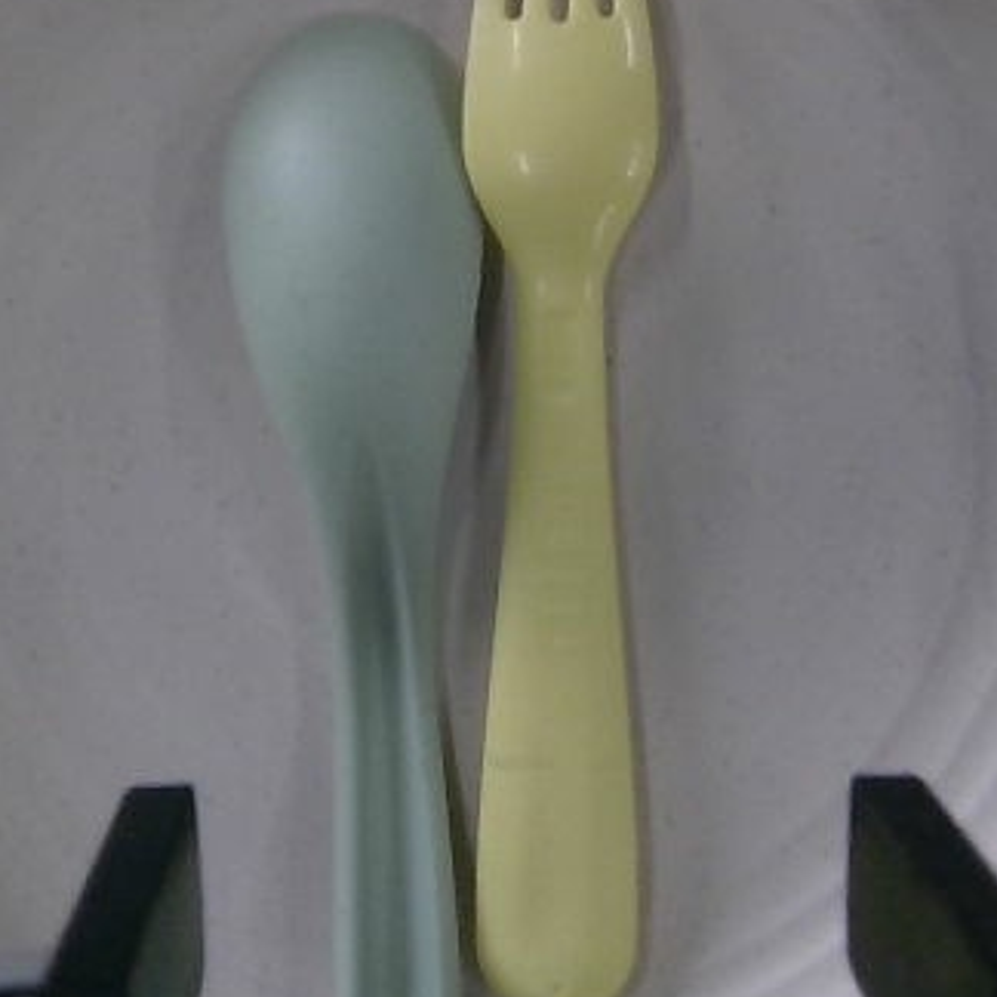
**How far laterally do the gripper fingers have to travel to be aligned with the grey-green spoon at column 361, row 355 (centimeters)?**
2 cm left.

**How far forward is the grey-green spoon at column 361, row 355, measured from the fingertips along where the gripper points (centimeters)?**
About 4 cm.

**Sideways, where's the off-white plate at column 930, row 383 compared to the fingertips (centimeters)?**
6 cm right.

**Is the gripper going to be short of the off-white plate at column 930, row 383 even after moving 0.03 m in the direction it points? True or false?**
True.

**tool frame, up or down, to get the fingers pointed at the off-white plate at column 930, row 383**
Up.

